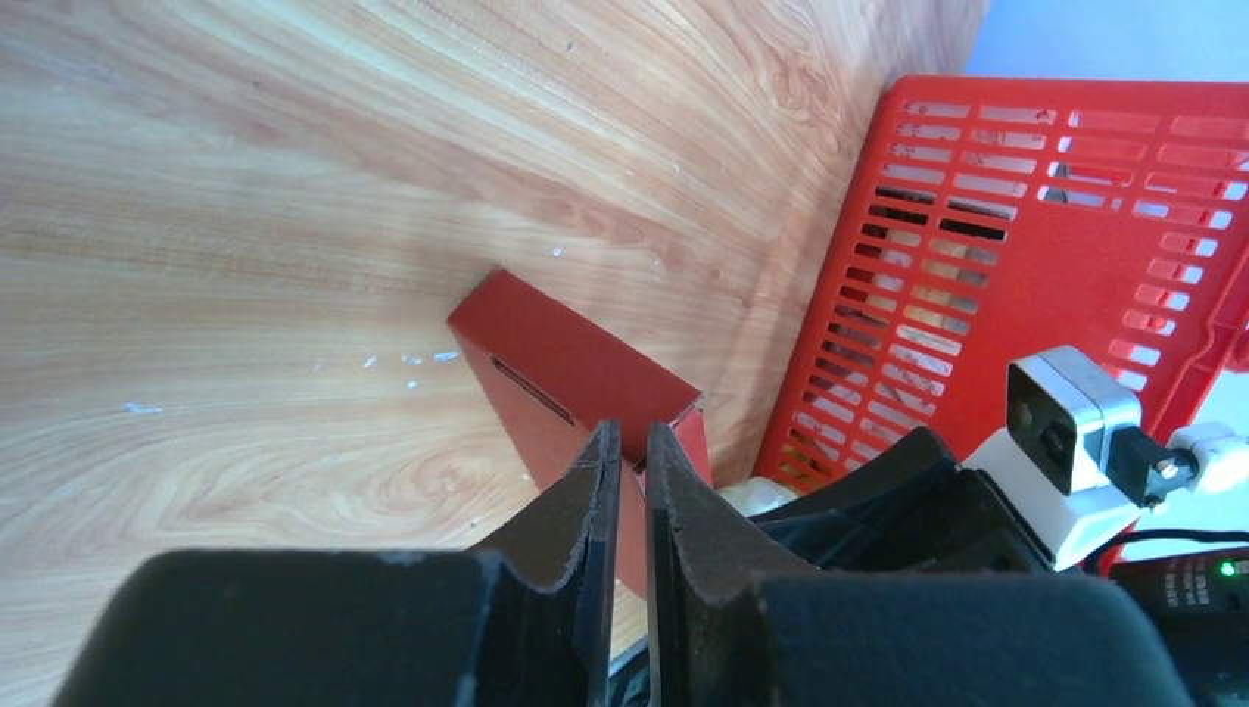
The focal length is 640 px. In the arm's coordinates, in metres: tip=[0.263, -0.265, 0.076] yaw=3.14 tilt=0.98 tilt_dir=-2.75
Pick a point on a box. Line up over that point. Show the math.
Box: at (566, 379)
Going straight down, the gripper lands at: (554, 398)
Error right in the image ≈ 0.004 m
Error up in the image ≈ 0.003 m
Image right, in the arm's axes = (cos(yaw), sin(yaw)) = (cos(3.14), sin(3.14)) = (-1.000, 0.002)
Image up, in the arm's axes = (-sin(yaw), cos(yaw)) = (-0.002, -1.000)
Move = error right × image right + error up × image up = 0.004 × (-1.000, 0.002) + 0.003 × (-0.002, -1.000) = (-0.004, -0.003) m
Target = tip + move = (0.263, -0.265) + (-0.004, -0.003) = (0.259, -0.268) m
Length of the move = √((-0.004)² + (-0.003)²) = 0.005 m
Lined up before moving (within 0.02 m)? 0.005 < 0.02, so yes
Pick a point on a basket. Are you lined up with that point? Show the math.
Basket: at (1043, 227)
Going straight down, the gripper lands at: (554, 398)
Error right in the image ≈ 0.354 m
Error up in the image ≈ -0.041 m, after correcting for the viewing angle (in raw pixels, the point is above the landing spot)
Image right, in the arm's axes = (cos(yaw), sin(yaw)) = (cos(3.14), sin(3.14)) = (-1.000, 0.002)
Image up, in the arm's axes = (-sin(yaw), cos(yaw)) = (-0.002, -1.000)
Move = error right × image right + error up × image up = 0.354 × (-1.000, 0.002) + (-0.041) × (-0.002, -1.000) = (-0.354, 0.042) m
Target = tip + move = (0.263, -0.265) + (-0.354, 0.042) = (-0.091, -0.223) m
Length of the move = √((-0.354)² + 0.042²) = 0.356 m
Lined up (within 0.02 m)? 0.356 ≥ 0.02, so no
